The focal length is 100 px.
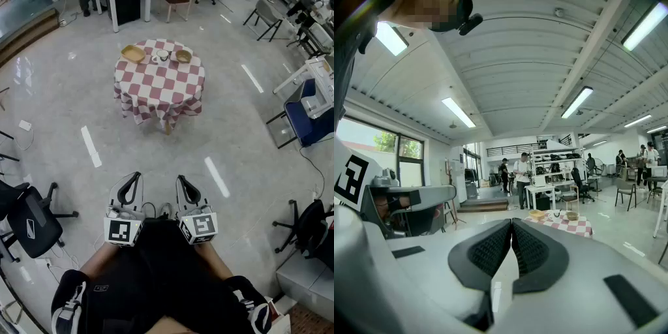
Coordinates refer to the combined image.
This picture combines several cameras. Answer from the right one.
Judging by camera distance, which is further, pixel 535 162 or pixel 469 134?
pixel 469 134

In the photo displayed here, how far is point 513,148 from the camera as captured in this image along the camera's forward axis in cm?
515.5

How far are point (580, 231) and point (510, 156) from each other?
4.74 meters

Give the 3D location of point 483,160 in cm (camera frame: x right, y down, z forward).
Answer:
(-97.8, -33.5, 533.2)

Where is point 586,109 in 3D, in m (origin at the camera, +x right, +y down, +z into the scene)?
(2.285, -1.605, 1.842)

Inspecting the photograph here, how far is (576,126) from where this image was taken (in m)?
3.36

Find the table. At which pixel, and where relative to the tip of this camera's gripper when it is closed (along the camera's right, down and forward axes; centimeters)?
(577, 228), offset (56.4, 43.0, 44.1)

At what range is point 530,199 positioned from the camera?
9.641 ft

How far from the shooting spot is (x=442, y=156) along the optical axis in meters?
3.43

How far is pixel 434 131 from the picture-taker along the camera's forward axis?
2944 millimetres

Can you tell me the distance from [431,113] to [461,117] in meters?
0.94

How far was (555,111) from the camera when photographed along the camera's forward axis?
2.15 metres

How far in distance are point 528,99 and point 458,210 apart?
3.91 m

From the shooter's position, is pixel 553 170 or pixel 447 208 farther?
pixel 553 170

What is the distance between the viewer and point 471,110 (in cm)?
225.8

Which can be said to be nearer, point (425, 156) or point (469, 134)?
point (425, 156)

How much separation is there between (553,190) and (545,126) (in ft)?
7.36

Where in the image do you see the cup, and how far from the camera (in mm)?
(555, 213), 723 mm

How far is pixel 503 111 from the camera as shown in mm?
2428
